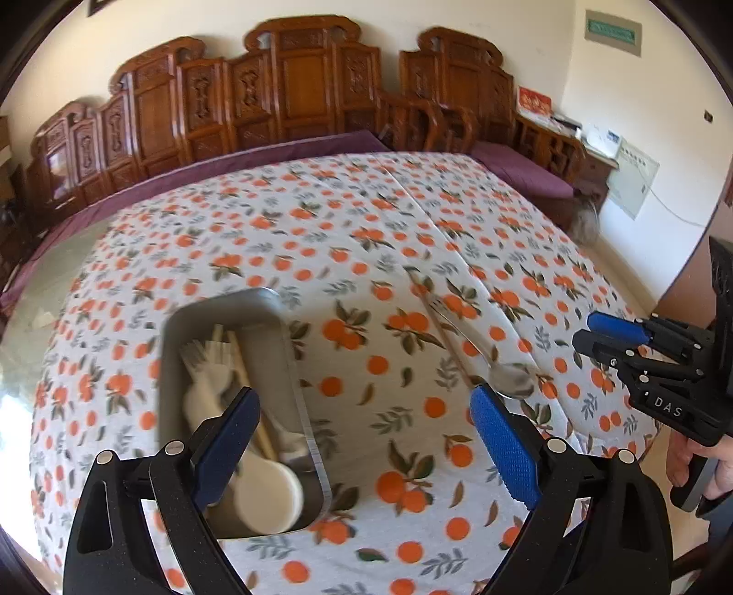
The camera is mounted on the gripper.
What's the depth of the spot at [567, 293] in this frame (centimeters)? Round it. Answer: Depth: 35 centimeters.
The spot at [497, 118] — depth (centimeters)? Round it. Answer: It's about 118 centimeters away.
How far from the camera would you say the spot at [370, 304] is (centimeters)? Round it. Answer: I'd say 32 centimeters.
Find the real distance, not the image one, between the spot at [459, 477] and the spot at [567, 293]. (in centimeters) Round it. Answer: Roughly 32 centimeters.
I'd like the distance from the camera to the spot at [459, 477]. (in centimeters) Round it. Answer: 20 centimeters, roughly.
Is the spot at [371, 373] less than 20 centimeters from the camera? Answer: no
